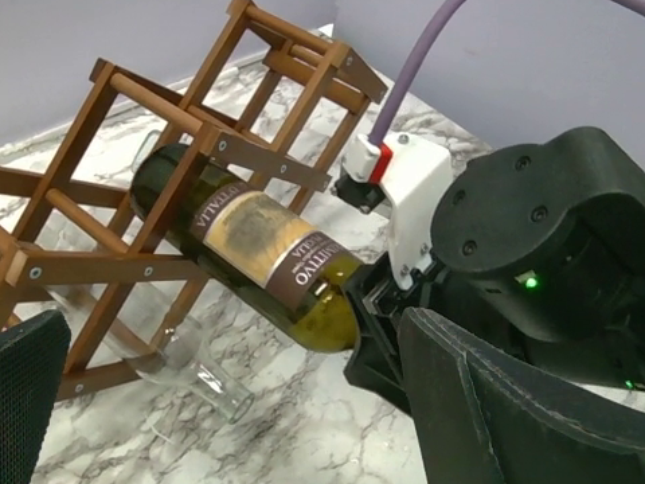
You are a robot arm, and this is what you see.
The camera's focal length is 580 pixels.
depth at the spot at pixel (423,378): 13.4 cm.
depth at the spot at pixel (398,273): 31.1 cm.
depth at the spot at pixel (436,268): 32.5 cm.
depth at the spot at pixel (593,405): 9.0 cm.
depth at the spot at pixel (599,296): 21.6 cm.
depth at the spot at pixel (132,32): 72.7 cm.
